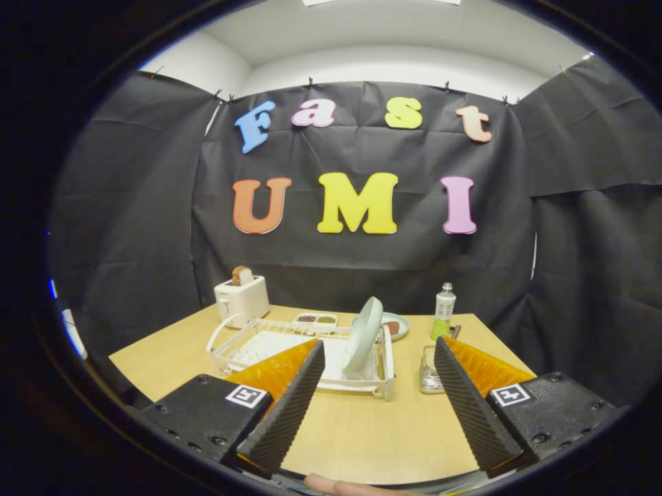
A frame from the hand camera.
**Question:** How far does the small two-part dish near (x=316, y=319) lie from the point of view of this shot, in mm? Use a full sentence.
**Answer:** The range from the camera to the small two-part dish near (x=316, y=319) is 762 millimeters.

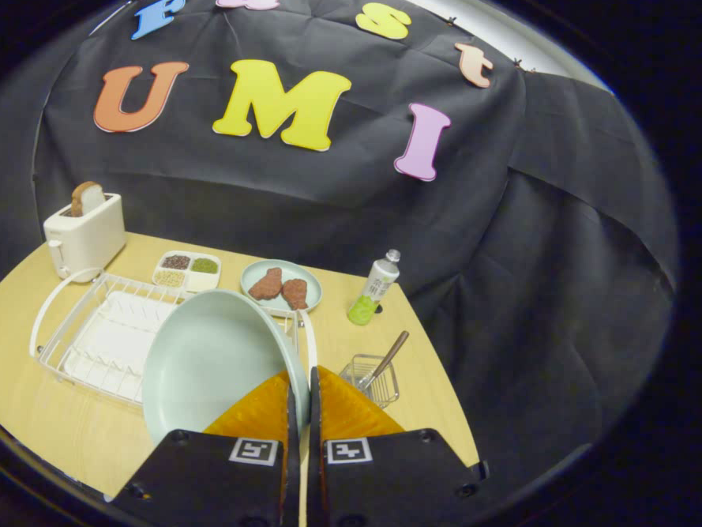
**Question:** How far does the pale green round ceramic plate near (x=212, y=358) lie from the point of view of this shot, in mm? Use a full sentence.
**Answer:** The range from the camera to the pale green round ceramic plate near (x=212, y=358) is 169 millimeters.

